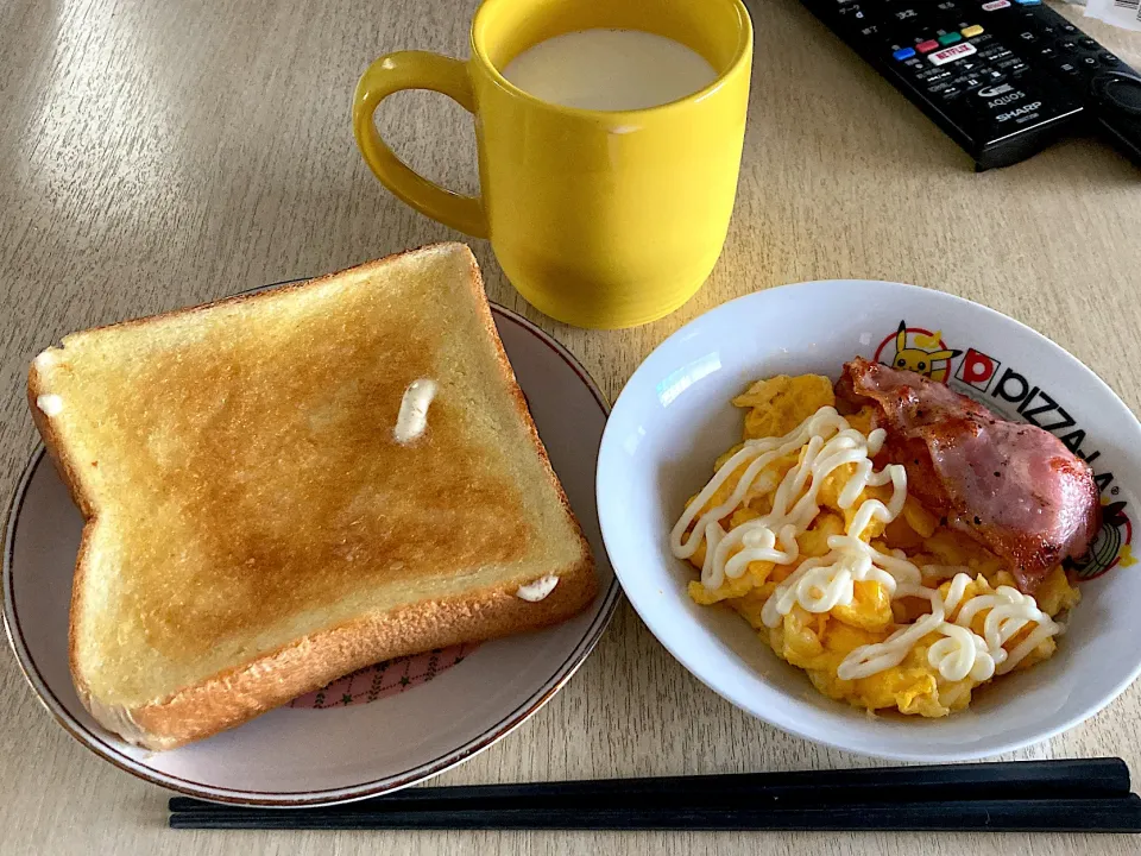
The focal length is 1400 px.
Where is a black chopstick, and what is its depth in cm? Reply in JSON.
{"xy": [755, 787], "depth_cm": 31.9}
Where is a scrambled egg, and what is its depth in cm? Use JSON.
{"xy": [871, 596], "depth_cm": 32.0}
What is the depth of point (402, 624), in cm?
33.4
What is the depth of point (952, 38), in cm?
46.8
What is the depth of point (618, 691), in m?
0.340
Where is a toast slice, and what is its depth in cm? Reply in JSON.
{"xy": [300, 491], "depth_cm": 35.5}
